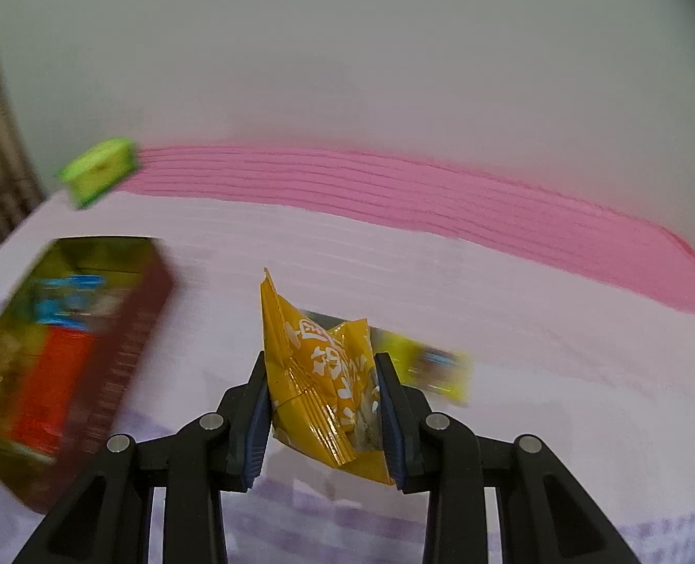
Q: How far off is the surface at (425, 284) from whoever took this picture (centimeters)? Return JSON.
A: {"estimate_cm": 25.9}
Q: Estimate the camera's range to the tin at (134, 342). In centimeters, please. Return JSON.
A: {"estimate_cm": 20.0}
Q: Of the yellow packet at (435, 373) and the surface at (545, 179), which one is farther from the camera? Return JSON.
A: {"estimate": "surface at (545, 179)"}
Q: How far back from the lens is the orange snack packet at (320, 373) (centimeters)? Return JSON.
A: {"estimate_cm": 9.7}
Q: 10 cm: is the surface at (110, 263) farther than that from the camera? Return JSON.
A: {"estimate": true}
